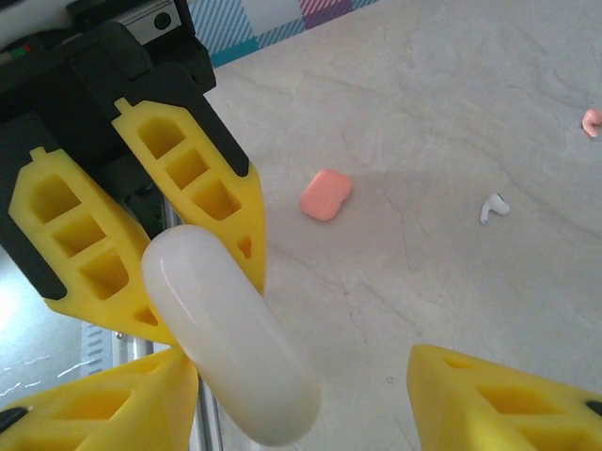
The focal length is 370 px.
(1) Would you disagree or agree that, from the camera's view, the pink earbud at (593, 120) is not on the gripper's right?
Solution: disagree
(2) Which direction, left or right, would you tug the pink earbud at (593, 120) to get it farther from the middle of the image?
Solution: right
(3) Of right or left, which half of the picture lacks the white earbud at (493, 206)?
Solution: left
